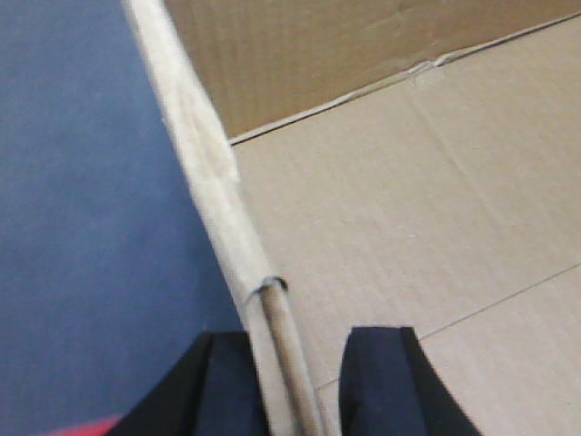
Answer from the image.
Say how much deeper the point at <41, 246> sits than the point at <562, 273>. Roughly 15.0 cm.
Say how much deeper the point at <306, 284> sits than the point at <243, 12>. Roughly 4.1 cm.
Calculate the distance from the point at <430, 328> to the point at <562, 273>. Roughly 7.7 cm.
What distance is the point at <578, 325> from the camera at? Roughly 28.9 cm.
